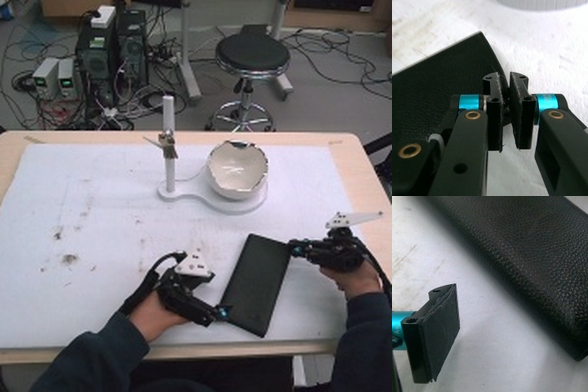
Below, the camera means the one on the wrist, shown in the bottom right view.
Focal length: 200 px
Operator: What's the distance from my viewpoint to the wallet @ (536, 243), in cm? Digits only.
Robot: 12.0
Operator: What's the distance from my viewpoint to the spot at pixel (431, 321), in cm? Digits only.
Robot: 7.1
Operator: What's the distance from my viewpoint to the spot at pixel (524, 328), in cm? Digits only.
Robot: 11.5
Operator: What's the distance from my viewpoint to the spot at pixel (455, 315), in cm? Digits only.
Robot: 9.4
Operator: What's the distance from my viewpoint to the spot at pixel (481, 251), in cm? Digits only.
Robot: 12.9
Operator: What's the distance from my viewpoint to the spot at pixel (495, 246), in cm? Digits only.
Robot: 12.5
